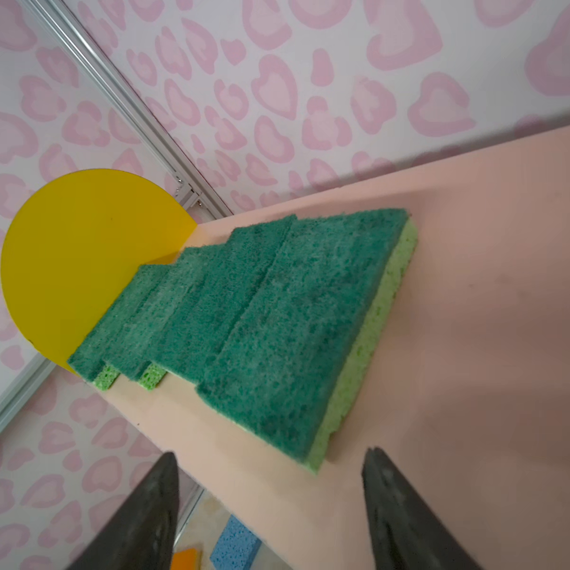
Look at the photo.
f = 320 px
[request] Should the photographer's focus distance for the blue sponge at column 236, row 545 be set nearer or farther compared with that for the green sponge at column 274, row 371?
[reply] farther
[request] If a function returns true when its first argument is nearer the camera, does `check(the blue sponge at column 236, row 545, the green sponge at column 274, row 371)` return true?
[reply] no
